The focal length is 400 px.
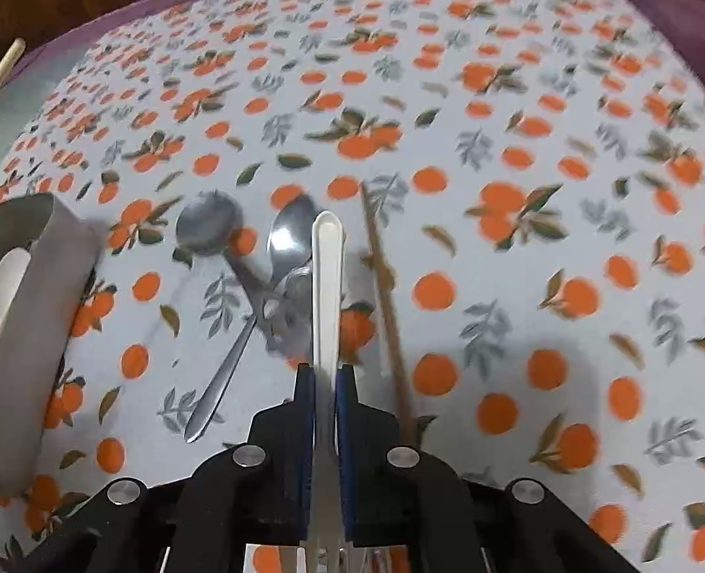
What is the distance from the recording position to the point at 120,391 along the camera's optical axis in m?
0.196

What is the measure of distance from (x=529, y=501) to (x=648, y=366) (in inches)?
5.89

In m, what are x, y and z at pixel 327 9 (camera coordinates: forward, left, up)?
(0.374, 0.022, 0.310)

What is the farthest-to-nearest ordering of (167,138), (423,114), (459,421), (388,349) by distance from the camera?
(167,138) > (423,114) > (388,349) > (459,421)

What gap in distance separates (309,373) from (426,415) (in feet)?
0.259

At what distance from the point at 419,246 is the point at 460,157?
0.073 m

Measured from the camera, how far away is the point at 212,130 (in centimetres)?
29.0

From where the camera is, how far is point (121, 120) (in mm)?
332

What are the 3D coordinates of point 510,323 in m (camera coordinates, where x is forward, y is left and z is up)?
(0.184, -0.077, -0.018)

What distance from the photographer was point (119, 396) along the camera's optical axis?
0.637ft

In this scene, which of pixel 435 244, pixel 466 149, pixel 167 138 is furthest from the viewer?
pixel 167 138

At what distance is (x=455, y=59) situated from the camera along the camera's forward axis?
0.292 metres

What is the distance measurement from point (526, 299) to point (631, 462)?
100 millimetres

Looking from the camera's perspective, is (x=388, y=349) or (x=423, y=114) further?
(x=423, y=114)

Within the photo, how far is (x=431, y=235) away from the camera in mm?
214

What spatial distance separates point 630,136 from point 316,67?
10.31 inches

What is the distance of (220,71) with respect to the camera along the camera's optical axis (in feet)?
1.109

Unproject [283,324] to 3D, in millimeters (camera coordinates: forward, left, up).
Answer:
(202, 35, -19)

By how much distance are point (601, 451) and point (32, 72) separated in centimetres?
100.7

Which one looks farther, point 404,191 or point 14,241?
point 14,241

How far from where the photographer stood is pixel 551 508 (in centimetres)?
6.2

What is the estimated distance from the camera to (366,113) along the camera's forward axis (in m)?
0.270

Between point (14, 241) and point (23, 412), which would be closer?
point (23, 412)
